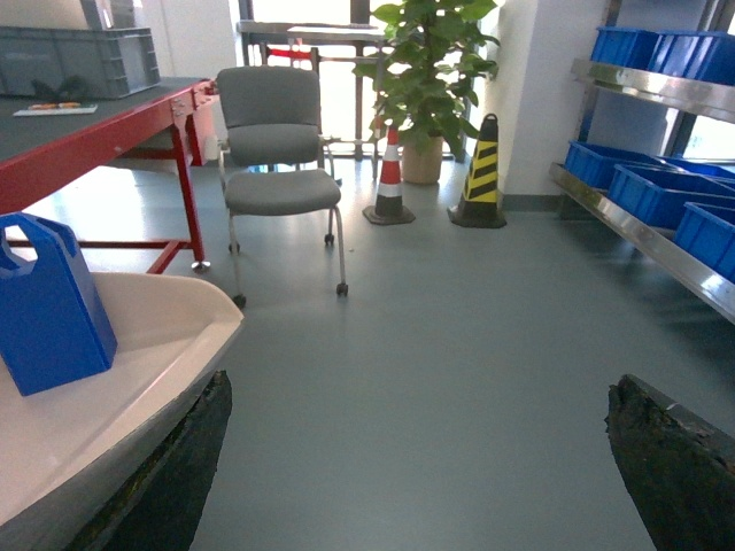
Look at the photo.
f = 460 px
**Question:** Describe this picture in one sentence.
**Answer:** It shows an indoor workspace with a grey floor, a chair, a red-framed table, traffic cones, a leafy potted plant and metal shelves holding blue bins.

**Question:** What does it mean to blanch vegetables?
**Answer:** Boil them briefly, then cool them in ice water.

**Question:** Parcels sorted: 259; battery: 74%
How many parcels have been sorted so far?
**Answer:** 259 parcels have been sorted.

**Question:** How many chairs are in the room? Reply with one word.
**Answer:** One

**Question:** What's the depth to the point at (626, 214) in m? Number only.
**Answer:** 2.161

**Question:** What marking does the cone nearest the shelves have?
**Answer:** It has black and yellow stripes.

